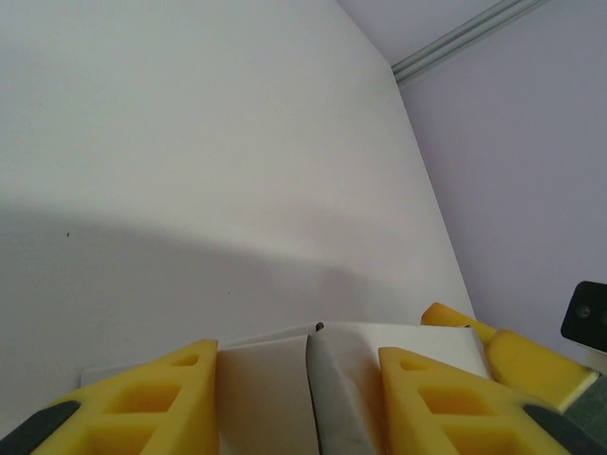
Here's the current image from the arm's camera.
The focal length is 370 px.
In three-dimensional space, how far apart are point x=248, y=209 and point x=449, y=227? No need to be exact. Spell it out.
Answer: Fifty-eight centimetres
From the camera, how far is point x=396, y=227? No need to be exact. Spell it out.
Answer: Forty-six centimetres
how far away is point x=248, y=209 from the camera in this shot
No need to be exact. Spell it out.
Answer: Twenty-four centimetres
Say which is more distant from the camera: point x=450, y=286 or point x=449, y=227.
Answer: Point x=449, y=227
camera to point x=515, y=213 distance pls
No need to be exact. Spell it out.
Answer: Sixty-five centimetres
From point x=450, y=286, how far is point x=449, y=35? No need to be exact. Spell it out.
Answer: Fifty centimetres
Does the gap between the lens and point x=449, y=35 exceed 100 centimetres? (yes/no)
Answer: No
